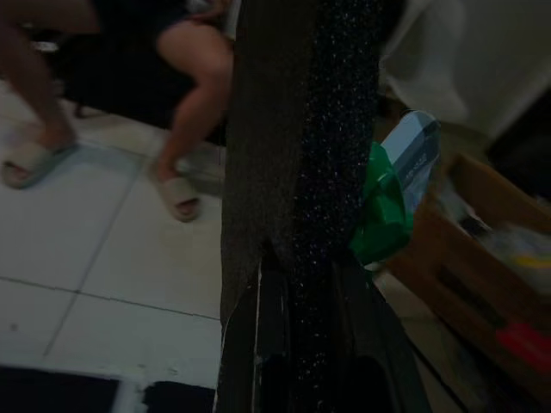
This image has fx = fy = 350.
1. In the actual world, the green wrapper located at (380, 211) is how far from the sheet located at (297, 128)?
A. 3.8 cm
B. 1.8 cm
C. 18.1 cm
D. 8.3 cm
A
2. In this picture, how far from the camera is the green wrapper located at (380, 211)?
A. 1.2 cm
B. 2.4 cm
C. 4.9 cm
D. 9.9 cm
D
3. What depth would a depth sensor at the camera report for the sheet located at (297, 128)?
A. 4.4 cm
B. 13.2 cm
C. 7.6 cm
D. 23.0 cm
C
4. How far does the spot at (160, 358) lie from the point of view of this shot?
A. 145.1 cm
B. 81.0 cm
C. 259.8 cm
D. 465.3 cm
B
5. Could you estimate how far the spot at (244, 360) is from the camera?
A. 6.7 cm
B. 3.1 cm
A
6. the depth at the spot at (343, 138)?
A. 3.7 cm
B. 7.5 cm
B
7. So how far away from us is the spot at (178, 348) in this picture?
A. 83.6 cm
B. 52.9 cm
A
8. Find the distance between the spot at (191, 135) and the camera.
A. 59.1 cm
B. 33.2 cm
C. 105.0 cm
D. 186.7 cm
C
